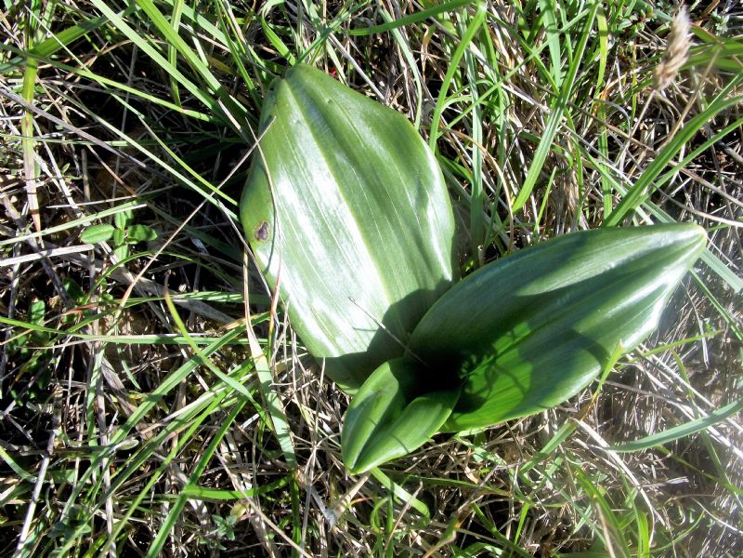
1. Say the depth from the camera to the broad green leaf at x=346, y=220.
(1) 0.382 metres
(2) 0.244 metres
1
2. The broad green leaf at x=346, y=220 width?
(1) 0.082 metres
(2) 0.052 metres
1
